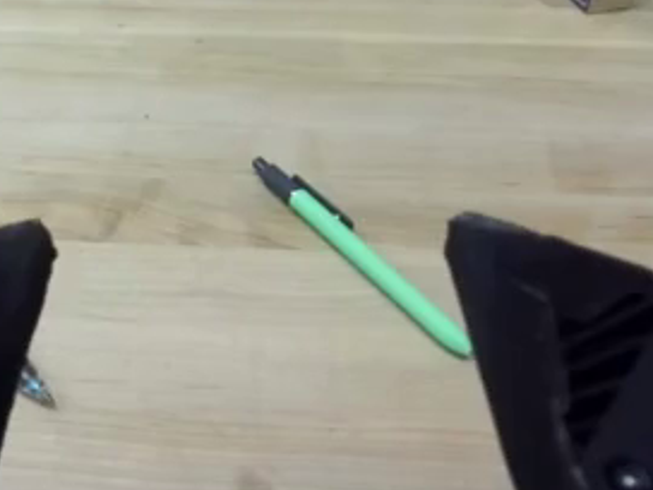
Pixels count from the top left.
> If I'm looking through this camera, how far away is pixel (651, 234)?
0.426 m
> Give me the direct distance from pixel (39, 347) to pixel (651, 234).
0.281 m
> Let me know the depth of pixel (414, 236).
0.415 m
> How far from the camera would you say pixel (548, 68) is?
0.524 m
